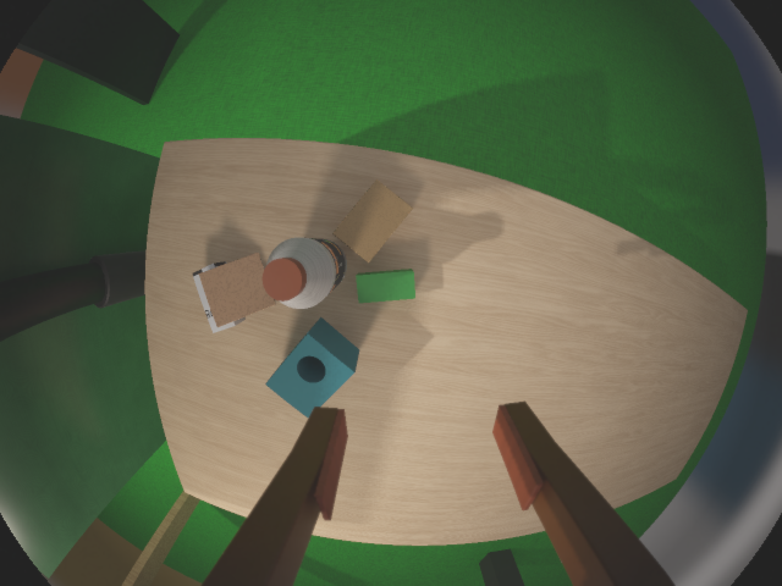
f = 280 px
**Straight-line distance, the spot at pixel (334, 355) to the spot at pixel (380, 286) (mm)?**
87

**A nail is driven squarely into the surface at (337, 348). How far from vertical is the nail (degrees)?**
90

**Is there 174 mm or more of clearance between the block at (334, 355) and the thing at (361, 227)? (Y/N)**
N.

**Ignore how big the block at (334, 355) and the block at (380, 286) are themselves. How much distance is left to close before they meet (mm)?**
48

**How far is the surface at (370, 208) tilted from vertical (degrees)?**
90

